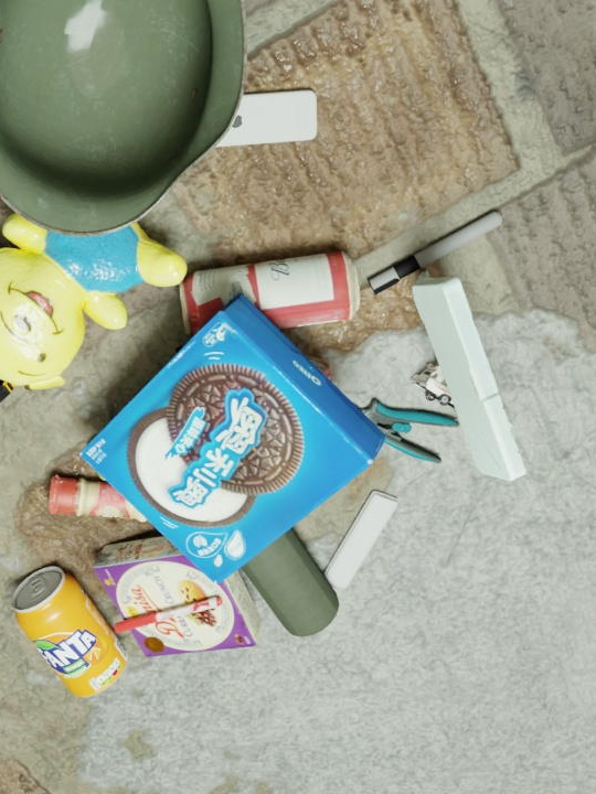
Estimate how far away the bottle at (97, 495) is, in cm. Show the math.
Edges: (47, 509), (146, 518)
Physical size parallel to the image plane ≈ 10.6 cm
Size in pixels = sqrt((146 - 47)^2 + (518 - 509)^2) = 99 px
Focal length ≈ 1010 px
Depth = focal length * physical size / size in pixels = 1010 * 10.6 / 99 = 108.1 cm
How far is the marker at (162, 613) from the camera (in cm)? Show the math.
Edges: (113, 628), (222, 600)
Physical size parallel to the image plane ≈ 12.3 cm
Size in pixels = sqrt((222 - 113)^2 + (628 - 600)^2) = 113 px
Depth = focal length * physical size / size in pixels = 1010 * 12.3 / 113 = 109.9 cm
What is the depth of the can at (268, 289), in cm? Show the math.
Edges: (182, 309), (359, 284)
Physical size parallel to the image plane ≈ 17.4 cm
Size in pixels = sqrt((359 - 182)^2 + (309 - 284)^2) = 179 px
Depth = focal length * physical size / size in pixels = 1010 * 17.4 / 179 = 98.2 cm
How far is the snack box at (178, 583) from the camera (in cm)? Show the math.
Edges: (107, 593), (250, 595)
Physical size parallel to the image plane ≈ 16.0 cm
Size in pixels = sqrt((250 - 107)^2 + (595 - 593)^2) = 143 px
Depth = focal length * physical size / size in pixels = 1010 * 16.0 / 143 = 113.0 cm
